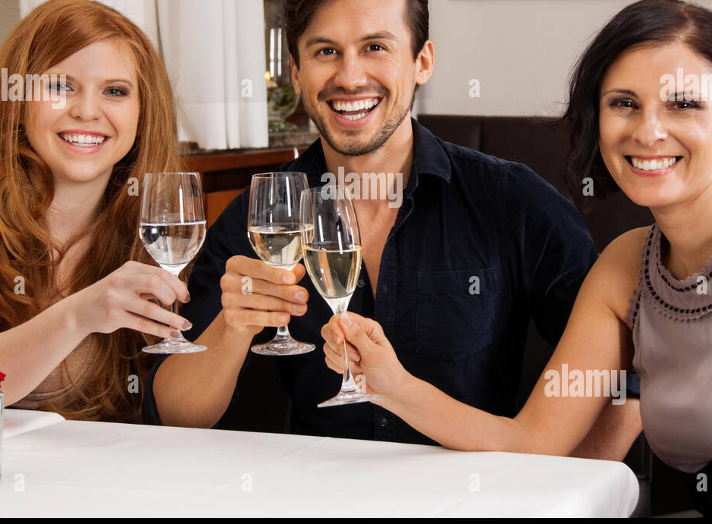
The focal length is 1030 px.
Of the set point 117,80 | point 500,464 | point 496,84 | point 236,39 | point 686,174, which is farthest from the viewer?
point 496,84

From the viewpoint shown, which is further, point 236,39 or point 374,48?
point 236,39

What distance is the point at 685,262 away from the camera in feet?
4.82

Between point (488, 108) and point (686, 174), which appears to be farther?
point (488, 108)

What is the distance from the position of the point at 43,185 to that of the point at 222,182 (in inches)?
50.1

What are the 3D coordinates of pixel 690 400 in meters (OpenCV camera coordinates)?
(0.45, 0.18, 1.39)

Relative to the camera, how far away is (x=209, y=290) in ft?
5.92

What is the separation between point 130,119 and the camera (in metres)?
1.78

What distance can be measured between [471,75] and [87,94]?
7.20 ft

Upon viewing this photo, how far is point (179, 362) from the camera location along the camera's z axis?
1629 mm

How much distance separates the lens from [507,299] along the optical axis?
1.82 metres

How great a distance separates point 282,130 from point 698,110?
7.20 feet

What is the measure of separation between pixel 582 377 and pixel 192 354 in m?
0.60

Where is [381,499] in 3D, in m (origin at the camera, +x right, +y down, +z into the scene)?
(0.03, 0.25, 1.09)

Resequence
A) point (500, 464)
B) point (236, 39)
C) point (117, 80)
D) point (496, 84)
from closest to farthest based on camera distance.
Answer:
point (500, 464)
point (117, 80)
point (236, 39)
point (496, 84)

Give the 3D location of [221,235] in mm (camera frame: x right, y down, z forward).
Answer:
(-239, -47, 1841)

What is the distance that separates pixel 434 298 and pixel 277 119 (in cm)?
186

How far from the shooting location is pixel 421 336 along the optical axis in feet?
5.89

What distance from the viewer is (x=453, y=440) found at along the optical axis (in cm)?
133

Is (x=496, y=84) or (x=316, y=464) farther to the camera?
(x=496, y=84)

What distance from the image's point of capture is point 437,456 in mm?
1236

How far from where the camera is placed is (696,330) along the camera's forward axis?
1401 mm

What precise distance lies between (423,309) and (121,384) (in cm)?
53
